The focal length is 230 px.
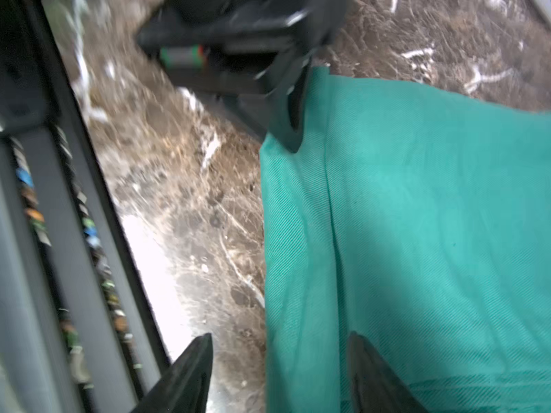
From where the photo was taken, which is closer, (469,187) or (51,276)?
(51,276)

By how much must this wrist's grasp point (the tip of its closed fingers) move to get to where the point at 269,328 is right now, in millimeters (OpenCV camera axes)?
(-5, 20, 52)

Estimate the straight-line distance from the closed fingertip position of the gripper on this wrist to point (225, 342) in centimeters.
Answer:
7.3

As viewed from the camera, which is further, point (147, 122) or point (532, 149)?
point (532, 149)

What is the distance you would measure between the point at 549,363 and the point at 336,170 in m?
0.201

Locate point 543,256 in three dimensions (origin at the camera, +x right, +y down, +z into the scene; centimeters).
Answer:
(21.9, 3.8, 18.6)

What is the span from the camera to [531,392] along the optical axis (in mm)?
157

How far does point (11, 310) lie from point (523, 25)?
0.521 meters

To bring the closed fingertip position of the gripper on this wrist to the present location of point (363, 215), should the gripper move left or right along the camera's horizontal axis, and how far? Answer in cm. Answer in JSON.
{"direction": "right", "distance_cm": 6.5}

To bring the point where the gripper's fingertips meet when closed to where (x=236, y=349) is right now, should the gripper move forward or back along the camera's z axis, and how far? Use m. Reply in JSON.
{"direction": "forward", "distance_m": 0.057}

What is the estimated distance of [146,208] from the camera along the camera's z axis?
16.5 centimetres

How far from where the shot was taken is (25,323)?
0.137 meters

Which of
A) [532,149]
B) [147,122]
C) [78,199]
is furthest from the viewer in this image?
[532,149]

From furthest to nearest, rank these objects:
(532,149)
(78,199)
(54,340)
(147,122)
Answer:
(532,149), (147,122), (78,199), (54,340)

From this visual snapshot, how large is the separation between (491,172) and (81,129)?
0.332 metres

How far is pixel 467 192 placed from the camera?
0.191 m

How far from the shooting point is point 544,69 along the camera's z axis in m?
0.250

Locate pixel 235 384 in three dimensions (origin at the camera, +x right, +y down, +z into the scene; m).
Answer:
(-0.026, 0.107, 0.147)

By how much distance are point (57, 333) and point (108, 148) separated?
0.117m

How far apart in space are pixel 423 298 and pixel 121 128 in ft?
0.829

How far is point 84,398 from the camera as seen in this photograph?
0.133 metres

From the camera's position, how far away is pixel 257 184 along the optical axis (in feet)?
0.603

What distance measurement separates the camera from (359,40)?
0.236 metres

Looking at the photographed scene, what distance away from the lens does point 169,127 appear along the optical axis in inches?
7.20

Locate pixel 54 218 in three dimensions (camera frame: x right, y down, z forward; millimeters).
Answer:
(-147, 8, 155)

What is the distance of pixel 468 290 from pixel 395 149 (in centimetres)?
11.3

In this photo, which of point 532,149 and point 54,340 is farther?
point 532,149
